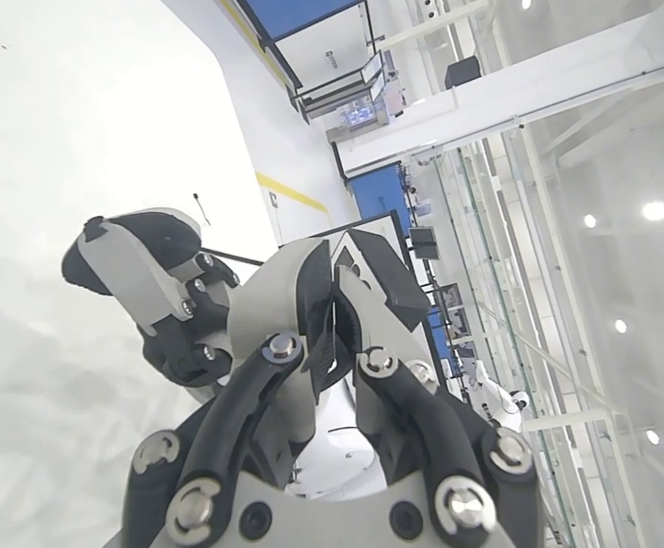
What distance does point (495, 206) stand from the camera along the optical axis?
4.630 metres

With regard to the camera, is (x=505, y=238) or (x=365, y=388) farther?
(x=505, y=238)

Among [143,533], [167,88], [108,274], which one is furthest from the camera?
[167,88]

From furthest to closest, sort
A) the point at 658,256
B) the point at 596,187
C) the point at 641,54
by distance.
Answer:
1. the point at 596,187
2. the point at 658,256
3. the point at 641,54

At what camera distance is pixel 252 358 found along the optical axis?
0.092 m

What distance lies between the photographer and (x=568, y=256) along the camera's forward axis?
13.641 feet

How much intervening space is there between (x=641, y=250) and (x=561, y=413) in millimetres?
2419

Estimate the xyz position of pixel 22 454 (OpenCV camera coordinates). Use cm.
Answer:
(-18.6, 10.8, 21.2)

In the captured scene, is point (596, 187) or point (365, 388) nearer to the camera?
point (365, 388)

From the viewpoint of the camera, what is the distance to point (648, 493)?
12.379 feet

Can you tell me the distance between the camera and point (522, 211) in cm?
448.2

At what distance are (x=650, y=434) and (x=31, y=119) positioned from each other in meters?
5.011

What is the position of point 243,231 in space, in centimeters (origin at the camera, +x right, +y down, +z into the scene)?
(-15.0, -7.2, 62.3)

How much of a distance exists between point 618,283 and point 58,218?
4347mm

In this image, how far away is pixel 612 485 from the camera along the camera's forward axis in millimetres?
4145

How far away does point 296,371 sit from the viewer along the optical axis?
92mm

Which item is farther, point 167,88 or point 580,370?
point 580,370

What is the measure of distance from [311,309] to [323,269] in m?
0.015

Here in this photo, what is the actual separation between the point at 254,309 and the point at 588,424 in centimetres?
537.9

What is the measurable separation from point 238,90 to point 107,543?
103.27 inches

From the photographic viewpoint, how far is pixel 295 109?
3.615m

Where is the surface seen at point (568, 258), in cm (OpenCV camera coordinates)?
(266.5, -18.0, 416.5)

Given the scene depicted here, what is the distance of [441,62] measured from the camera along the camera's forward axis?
3952mm
